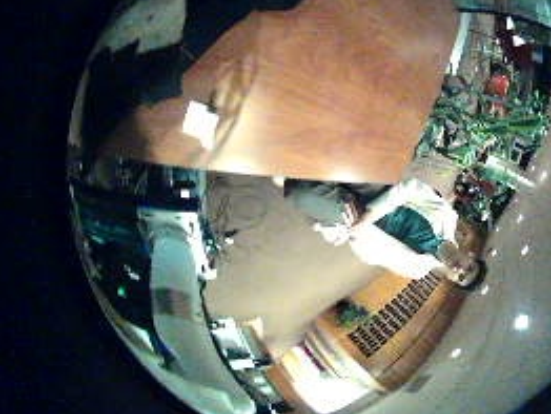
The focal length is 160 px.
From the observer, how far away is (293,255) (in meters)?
1.755

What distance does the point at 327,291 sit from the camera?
9.337 ft

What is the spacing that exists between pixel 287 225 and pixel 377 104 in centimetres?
130.9

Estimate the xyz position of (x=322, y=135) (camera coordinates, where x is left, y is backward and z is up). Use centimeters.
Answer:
(-6.5, -21.4, 10.6)

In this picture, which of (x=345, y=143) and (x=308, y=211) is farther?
(x=308, y=211)

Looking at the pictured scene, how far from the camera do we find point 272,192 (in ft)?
3.918

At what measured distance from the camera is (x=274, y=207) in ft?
4.214

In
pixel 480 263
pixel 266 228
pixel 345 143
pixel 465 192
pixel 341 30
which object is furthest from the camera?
pixel 465 192

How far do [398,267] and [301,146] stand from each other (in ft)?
2.672

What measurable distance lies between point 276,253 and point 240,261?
34.9 centimetres

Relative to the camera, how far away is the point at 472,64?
420 mm

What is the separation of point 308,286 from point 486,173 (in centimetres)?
523.1

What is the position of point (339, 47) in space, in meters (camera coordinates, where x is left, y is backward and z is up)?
(-0.060, -0.129, 0.208)

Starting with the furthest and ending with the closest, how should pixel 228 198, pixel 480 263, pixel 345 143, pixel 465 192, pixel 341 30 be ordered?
pixel 465 192
pixel 228 198
pixel 480 263
pixel 345 143
pixel 341 30

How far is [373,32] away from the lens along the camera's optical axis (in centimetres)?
10.8

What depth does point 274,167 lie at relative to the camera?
0.231 metres

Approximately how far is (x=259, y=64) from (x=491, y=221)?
828.4cm

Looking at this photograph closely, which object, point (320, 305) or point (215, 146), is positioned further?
point (320, 305)

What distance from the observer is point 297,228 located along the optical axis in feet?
4.958

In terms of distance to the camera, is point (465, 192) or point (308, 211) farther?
point (465, 192)

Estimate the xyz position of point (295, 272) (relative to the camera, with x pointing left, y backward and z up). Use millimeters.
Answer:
(-196, -1991, -807)

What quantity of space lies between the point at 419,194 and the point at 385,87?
690 mm

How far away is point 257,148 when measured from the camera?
8.18 inches
